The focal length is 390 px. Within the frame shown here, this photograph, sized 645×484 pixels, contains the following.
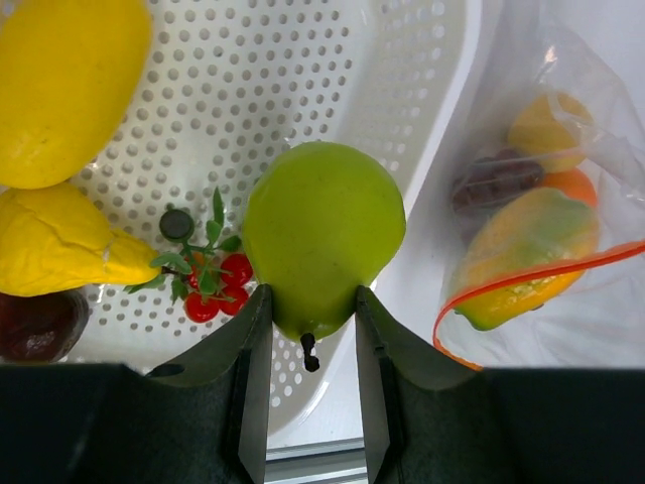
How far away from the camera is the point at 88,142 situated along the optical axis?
0.656ft

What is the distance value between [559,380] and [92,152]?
23.5 cm

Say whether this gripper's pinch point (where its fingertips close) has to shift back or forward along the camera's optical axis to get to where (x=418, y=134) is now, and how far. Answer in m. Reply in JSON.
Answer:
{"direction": "forward", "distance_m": 0.086}

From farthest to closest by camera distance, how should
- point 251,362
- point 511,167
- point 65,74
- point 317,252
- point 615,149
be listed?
point 615,149, point 511,167, point 65,74, point 317,252, point 251,362

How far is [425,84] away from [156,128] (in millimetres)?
172

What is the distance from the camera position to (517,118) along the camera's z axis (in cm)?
32.3

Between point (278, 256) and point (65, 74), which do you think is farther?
point (65, 74)

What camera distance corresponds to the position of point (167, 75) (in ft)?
0.800

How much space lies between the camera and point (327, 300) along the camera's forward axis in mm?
138

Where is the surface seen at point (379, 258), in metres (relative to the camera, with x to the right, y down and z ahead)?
(0.021, 0.005, 0.152)

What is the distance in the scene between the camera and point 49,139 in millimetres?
184

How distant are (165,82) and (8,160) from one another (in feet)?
0.333

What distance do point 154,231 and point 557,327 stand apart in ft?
1.512

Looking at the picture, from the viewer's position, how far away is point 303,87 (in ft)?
0.902

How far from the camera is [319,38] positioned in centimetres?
26.7

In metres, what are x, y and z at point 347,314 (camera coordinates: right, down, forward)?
(0.008, 0.025, 0.143)

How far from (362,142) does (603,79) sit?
263 millimetres

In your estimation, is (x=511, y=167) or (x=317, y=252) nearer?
(x=317, y=252)

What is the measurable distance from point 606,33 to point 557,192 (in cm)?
21.5

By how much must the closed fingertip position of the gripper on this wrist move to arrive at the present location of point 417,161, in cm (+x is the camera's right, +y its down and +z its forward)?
(5.7, -6.9, 8.3)

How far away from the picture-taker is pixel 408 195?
0.236m

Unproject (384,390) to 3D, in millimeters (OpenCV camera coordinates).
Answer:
(10, 25, 67)

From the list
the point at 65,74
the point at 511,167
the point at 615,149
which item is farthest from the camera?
the point at 615,149

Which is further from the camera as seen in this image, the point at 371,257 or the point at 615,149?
the point at 615,149

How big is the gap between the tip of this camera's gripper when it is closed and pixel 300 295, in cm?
1.3

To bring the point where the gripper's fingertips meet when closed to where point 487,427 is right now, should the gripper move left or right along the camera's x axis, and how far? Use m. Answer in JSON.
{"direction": "right", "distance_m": 0.017}

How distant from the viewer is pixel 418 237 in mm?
356
